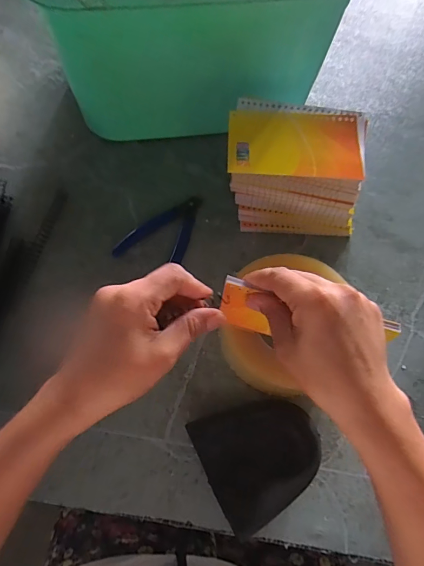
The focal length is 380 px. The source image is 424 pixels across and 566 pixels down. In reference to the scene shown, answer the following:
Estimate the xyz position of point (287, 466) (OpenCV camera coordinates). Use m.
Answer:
(0.067, 0.160, 0.335)

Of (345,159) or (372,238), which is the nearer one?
(345,159)

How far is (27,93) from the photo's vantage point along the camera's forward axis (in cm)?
52.8

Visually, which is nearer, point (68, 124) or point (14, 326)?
point (14, 326)

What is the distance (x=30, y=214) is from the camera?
0.440 meters

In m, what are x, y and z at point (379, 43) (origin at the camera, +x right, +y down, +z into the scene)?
(0.261, -0.373, 0.595)

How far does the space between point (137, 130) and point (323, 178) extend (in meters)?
0.246

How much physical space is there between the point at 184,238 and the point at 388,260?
0.777ft

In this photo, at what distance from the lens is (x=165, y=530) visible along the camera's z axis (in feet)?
1.490

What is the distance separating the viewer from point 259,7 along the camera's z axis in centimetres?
35.0

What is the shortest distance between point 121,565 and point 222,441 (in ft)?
0.693

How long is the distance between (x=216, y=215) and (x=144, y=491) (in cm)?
29.6

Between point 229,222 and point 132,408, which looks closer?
point 132,408

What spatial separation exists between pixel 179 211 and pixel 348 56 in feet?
1.233

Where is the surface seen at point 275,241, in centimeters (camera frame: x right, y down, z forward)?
(7.3, -4.8, 44.5)

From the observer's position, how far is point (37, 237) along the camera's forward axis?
430mm

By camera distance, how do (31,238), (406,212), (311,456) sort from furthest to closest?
(406,212), (31,238), (311,456)

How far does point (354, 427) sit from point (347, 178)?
0.238 m

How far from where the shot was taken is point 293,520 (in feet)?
1.103

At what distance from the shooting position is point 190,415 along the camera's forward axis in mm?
368

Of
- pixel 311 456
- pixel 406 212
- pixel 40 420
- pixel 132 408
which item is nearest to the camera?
pixel 40 420

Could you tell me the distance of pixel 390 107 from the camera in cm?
54.7

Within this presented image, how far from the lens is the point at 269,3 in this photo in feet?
1.139
